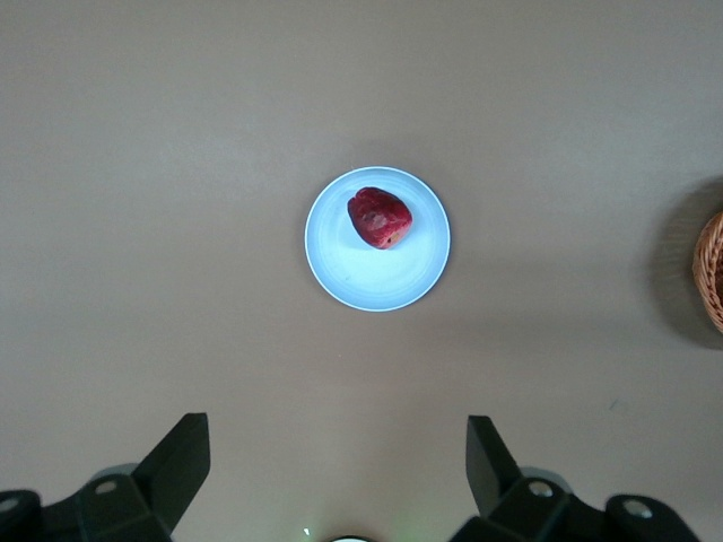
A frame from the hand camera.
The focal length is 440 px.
[request] Is it a mistake to try to cover the blue plate at pixel 367,277 with a cloth cut exactly to the outline of the apple?
[reply] yes
[request] Is it false that the apple is bigger than the blue plate at pixel 367,277 in real life?
[reply] yes
